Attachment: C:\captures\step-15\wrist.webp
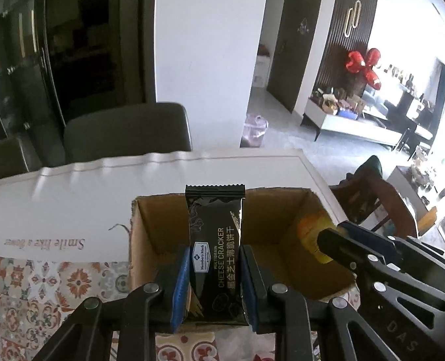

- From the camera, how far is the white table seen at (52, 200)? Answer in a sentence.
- It's 36cm away.
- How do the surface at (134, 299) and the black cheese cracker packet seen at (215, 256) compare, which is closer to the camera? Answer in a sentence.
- It looks like the surface at (134, 299) is nearer.
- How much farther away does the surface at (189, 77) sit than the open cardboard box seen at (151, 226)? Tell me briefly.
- Just about 82cm.
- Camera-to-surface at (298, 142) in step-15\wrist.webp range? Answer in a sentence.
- I'd estimate 208cm.
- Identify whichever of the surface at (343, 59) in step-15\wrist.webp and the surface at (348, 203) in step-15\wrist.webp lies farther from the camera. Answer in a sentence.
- The more distant is the surface at (343, 59) in step-15\wrist.webp.
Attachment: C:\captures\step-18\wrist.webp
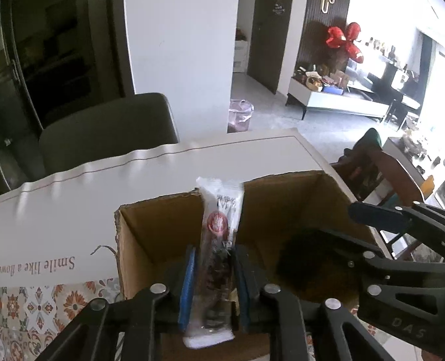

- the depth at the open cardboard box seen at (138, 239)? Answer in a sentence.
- The depth is 20cm.
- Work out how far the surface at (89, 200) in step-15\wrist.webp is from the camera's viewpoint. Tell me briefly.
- Maybe 38cm.
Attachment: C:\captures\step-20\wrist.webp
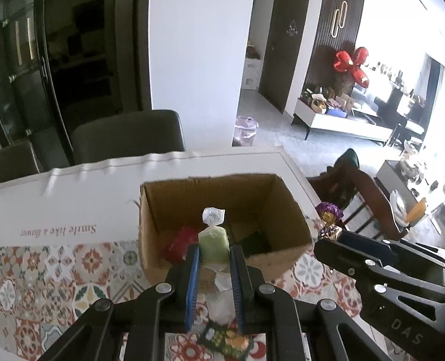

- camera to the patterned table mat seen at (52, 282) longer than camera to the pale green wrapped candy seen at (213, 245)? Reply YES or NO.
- YES.
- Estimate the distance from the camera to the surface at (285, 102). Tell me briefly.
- 263cm.
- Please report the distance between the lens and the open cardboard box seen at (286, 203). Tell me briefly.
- Somewhere near 32cm.
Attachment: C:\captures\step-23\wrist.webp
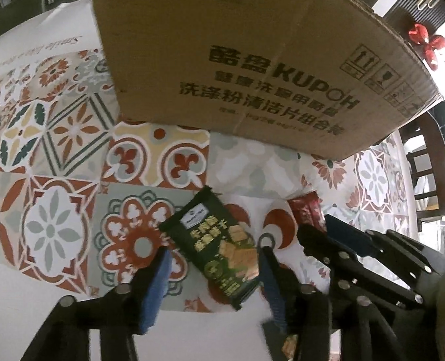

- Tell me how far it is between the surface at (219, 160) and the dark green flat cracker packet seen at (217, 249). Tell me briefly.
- 8cm
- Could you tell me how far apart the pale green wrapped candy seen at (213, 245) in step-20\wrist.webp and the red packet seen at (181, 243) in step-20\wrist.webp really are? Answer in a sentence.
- I'd say 26cm.
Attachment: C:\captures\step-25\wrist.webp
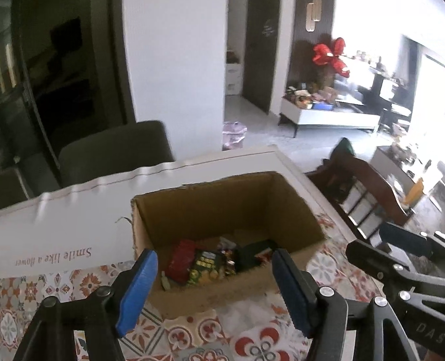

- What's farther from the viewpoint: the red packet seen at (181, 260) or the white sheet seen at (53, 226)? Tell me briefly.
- The white sheet.
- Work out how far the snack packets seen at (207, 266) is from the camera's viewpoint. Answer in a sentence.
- It's 30cm away.
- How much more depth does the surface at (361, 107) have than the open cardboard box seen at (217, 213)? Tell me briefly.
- Roughly 226cm.
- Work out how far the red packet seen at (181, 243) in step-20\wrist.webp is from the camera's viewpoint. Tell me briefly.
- Estimated at 35cm.
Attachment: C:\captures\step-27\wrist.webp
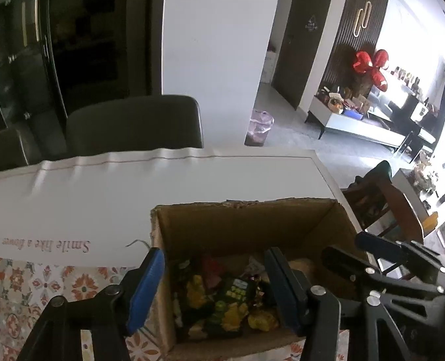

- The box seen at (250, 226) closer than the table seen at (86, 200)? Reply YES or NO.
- YES.
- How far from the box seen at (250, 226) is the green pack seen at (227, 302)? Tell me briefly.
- Roughly 10cm.
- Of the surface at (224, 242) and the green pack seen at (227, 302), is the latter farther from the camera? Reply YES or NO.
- NO.
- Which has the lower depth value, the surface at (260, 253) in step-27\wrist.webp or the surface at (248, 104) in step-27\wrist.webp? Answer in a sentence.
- That would be the surface at (260, 253) in step-27\wrist.webp.
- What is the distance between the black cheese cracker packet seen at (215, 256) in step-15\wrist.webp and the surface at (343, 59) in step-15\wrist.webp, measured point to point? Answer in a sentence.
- It's about 266cm.
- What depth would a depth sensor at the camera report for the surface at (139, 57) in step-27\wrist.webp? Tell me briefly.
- Approximately 101cm.
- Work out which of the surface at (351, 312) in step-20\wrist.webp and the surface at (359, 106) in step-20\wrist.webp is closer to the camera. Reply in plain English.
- The surface at (351, 312) in step-20\wrist.webp, by the look of it.
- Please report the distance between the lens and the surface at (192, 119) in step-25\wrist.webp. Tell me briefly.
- Roughly 134cm.
